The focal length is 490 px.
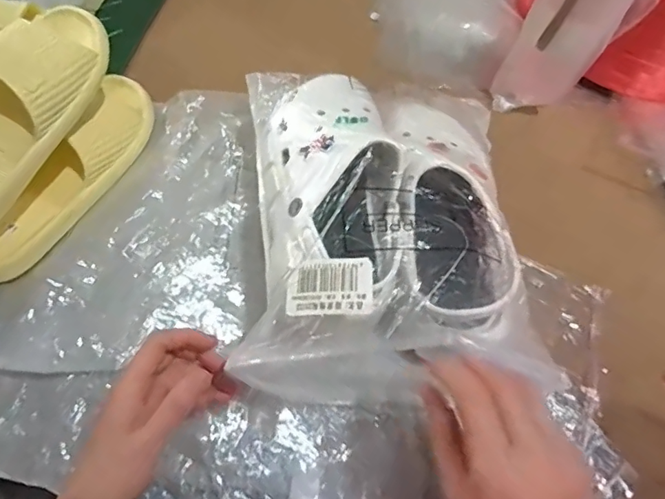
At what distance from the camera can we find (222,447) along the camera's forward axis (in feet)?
1.307

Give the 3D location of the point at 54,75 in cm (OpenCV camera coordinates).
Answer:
(-25.2, -15.8, 41.3)

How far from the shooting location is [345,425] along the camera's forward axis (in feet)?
1.317

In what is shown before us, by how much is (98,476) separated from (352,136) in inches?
11.91

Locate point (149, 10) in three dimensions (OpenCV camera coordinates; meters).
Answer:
(-0.255, -0.331, 0.634)

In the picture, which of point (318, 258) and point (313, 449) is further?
point (313, 449)

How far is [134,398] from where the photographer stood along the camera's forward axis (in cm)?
33.7

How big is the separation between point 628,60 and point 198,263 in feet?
1.804

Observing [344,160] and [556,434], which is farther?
[344,160]

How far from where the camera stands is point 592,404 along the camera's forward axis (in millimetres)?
429

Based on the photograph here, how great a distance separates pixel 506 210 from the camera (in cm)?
55.8

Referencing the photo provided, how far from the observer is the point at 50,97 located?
414 millimetres

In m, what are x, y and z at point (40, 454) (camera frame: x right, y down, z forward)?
(-0.231, 0.160, 0.387)

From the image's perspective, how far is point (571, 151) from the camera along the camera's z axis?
1.838 ft

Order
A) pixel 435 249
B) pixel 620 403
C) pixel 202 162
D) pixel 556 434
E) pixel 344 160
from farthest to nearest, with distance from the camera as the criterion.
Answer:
pixel 202 162 > pixel 620 403 > pixel 344 160 > pixel 435 249 > pixel 556 434

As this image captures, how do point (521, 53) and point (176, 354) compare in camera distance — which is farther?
point (521, 53)

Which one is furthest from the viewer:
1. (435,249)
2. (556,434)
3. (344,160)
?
(344,160)

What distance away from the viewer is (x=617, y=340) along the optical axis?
0.481 m

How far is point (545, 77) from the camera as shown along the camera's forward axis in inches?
21.31

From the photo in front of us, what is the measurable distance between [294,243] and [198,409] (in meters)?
0.150

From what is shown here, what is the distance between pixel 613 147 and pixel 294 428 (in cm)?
44.3

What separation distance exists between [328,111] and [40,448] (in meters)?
0.367

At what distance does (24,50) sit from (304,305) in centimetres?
34.8
